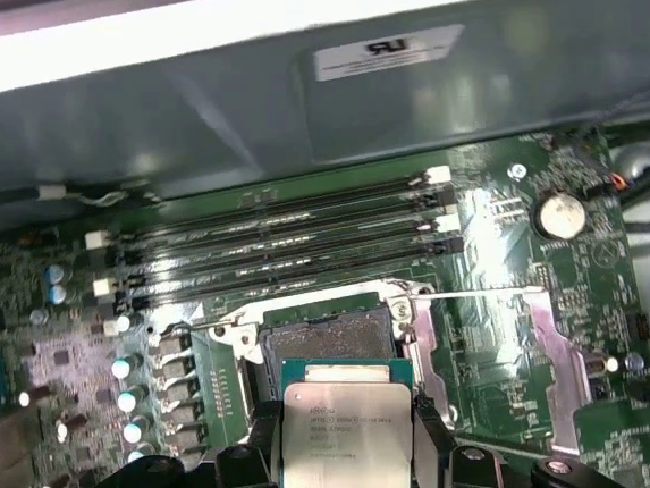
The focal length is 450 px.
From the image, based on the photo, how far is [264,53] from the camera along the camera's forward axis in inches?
3.37

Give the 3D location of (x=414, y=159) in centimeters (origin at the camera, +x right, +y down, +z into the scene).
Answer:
(4.0, -3.8, 20.3)

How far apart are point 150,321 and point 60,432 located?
0.059 meters

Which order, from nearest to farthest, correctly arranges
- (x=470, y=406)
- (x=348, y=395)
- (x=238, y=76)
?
(x=238, y=76)
(x=348, y=395)
(x=470, y=406)

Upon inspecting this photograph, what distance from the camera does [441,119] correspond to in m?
0.162

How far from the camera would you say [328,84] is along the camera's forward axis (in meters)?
0.107

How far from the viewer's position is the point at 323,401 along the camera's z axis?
0.151 m

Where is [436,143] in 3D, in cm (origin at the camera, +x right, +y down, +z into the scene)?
(4.9, -4.4, 19.9)

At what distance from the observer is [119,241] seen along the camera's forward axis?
19.6cm

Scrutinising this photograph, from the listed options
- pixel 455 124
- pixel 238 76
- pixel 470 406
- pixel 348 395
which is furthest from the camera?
pixel 470 406

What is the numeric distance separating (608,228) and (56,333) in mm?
258

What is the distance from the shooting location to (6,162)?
123 millimetres

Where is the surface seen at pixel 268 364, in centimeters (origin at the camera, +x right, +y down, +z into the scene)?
(-2.5, 5.4, 20.0)

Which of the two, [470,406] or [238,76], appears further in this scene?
[470,406]

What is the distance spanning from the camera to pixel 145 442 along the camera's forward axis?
202mm

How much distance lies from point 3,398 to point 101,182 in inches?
4.67

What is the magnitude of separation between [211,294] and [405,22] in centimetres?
15.2

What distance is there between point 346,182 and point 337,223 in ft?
0.062

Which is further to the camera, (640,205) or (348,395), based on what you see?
(640,205)

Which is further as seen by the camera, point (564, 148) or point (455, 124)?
point (564, 148)

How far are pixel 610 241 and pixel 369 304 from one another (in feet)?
0.375

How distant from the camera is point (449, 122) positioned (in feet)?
0.553

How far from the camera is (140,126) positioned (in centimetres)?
11.4
